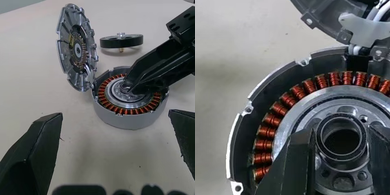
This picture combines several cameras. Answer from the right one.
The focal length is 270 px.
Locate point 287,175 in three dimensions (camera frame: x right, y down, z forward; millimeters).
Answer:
(-1, 21, 70)

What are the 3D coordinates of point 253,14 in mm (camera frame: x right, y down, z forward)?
(-26, -57, 190)

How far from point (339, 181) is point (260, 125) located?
4.3cm

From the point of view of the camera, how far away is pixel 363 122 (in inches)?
4.45

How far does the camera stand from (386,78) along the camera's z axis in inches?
4.90

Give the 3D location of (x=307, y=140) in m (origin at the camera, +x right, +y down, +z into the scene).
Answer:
(0.005, 0.014, 0.087)

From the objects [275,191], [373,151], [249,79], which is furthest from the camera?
[249,79]

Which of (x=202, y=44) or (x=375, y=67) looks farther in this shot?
(x=202, y=44)

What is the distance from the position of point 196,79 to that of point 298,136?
0.100 metres

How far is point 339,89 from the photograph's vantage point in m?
0.122

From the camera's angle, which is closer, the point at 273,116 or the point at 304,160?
the point at 304,160

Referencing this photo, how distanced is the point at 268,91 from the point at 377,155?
2.29 inches

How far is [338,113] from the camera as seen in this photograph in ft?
0.372

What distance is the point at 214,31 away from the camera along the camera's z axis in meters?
0.187

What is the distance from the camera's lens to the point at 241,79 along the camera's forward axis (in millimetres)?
161

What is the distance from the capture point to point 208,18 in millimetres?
195

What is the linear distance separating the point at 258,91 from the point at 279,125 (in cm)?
1.8

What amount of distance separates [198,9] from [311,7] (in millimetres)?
119

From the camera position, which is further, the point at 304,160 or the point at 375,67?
the point at 375,67

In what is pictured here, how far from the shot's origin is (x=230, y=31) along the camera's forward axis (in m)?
0.184

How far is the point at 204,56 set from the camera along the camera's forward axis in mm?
176

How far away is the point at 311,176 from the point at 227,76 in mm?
108

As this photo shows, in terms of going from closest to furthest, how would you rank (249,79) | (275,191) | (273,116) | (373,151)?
(275,191), (373,151), (273,116), (249,79)
